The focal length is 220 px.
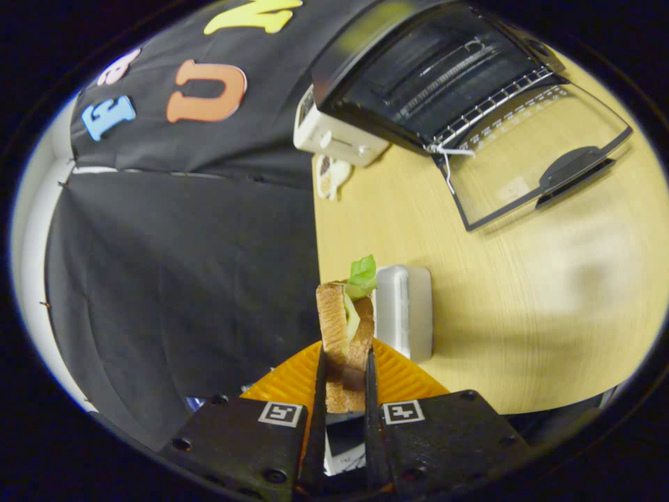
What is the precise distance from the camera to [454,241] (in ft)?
0.858

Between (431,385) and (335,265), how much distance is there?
17.91 inches

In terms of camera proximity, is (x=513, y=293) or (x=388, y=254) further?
(x=388, y=254)

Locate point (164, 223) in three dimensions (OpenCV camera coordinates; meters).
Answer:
(-0.652, -0.123, 0.667)

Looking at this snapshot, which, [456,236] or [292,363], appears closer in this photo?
[292,363]

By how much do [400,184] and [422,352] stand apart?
0.298m

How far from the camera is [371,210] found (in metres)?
0.420

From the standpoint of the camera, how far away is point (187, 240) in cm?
70.7

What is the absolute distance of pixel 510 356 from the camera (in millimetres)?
156

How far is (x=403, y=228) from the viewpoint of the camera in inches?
13.55

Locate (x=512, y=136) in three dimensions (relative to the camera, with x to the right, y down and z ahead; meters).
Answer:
(0.216, -0.166, 0.170)

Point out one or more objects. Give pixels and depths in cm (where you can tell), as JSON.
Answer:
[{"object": "green lettuce leaf", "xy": [362, 276]}, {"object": "dark door handle", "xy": [573, 171]}, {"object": "white control panel", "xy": [333, 136], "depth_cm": 31.3}, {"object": "orange ribbed plate", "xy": [406, 376], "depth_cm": 8.9}, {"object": "wooden table", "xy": [521, 293], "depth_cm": 16.9}, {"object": "sandwich", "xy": [345, 341], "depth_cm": 12.1}]

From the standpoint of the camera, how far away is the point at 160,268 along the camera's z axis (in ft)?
2.088

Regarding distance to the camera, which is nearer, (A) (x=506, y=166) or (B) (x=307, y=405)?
(B) (x=307, y=405)

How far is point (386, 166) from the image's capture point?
0.389 metres

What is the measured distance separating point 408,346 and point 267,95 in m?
0.791

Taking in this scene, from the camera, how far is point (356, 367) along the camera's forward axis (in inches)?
4.44

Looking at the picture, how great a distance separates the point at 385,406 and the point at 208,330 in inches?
32.45
